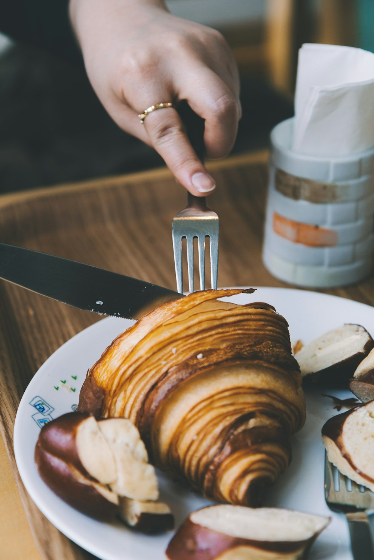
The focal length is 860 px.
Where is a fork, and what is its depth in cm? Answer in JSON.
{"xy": [195, 217], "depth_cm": 47.1}
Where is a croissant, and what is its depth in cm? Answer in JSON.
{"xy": [206, 391], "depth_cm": 37.3}
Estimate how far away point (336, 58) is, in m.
0.525
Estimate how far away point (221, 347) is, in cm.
37.7
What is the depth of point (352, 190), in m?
0.533
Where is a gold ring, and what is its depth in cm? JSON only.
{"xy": [153, 108], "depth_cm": 49.1}
